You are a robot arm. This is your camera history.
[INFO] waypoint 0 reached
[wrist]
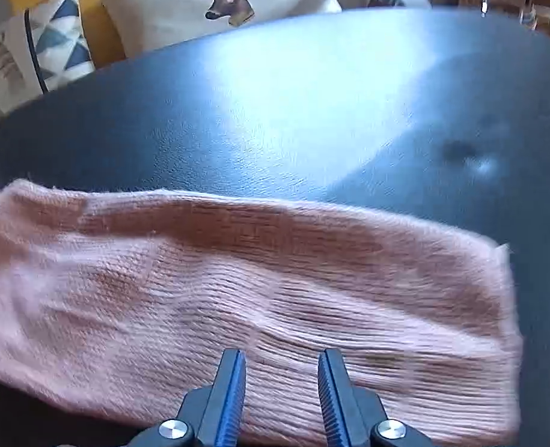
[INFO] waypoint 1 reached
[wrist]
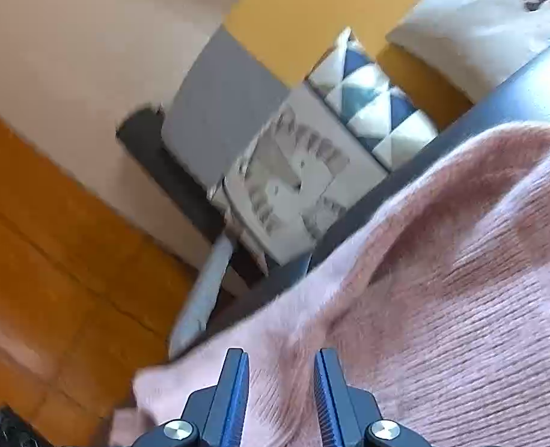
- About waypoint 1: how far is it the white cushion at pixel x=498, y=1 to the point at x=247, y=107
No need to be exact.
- 59 cm
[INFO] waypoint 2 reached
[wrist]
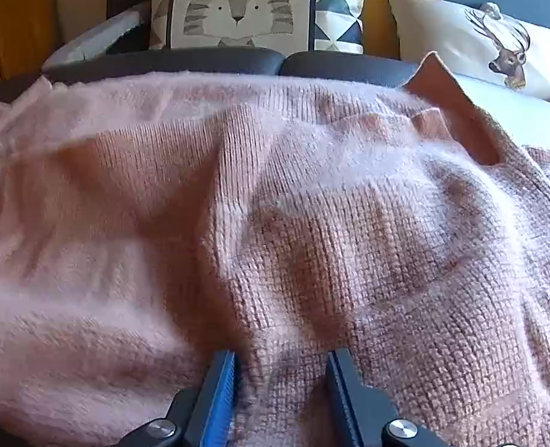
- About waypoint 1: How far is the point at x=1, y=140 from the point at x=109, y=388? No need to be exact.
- 110 cm
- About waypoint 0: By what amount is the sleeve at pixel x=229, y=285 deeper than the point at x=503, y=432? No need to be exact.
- 6 cm
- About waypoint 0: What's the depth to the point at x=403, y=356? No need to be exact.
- 13 cm
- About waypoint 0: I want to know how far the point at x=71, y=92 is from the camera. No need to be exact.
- 38 cm
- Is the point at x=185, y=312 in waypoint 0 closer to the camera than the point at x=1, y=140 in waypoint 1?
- Yep
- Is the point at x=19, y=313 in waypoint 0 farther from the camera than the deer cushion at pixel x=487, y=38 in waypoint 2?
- Nope
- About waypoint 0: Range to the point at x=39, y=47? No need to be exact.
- 65 cm
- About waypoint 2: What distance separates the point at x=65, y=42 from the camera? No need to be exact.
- 117 cm
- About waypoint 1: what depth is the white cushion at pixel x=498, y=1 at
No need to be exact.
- 43 cm
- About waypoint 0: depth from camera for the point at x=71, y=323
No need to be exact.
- 16 cm
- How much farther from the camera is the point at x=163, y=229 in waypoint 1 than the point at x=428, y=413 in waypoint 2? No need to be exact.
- 136 cm
